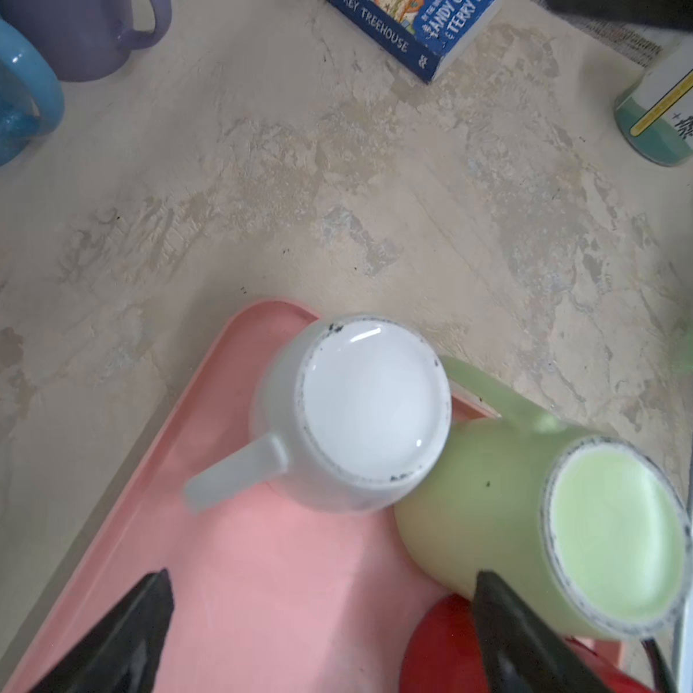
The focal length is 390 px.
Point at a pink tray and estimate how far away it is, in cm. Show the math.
Position in the image: (304, 595)
Edges: (127, 483), (404, 650)
Apparent size = √((404 - 127)² + (650 - 483)²) = 323 px
True size ≈ 16.2 cm
Depth = focal length × true size / apparent size = 390 × 16.2 / 323 = 19.6 cm
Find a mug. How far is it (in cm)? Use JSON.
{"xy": [350, 417], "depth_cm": 12.3}
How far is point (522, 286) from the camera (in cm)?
27.8
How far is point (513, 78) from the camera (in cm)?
33.6
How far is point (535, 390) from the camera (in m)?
0.257
